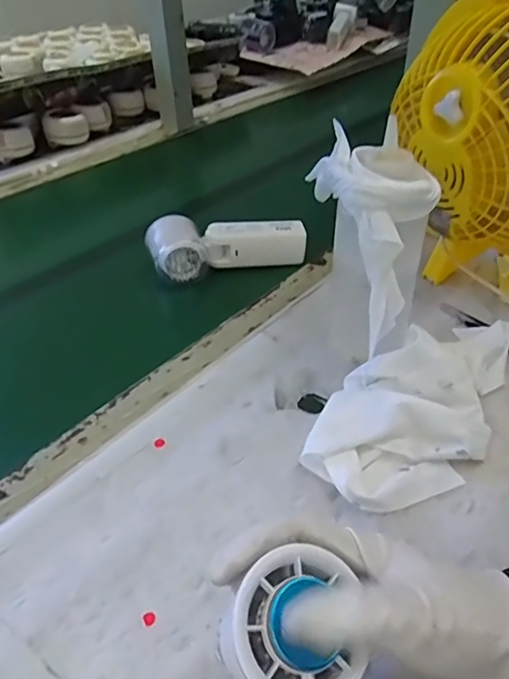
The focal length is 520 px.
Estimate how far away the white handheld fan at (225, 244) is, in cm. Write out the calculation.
Opposite edges: (145, 244), (306, 244)
Real span ≈ 17.7 cm
Apparent span = 306 - 145 = 161 px
Depth = focal length × real span / apparent span = 520 × 17.7 / 161 = 57.2 cm
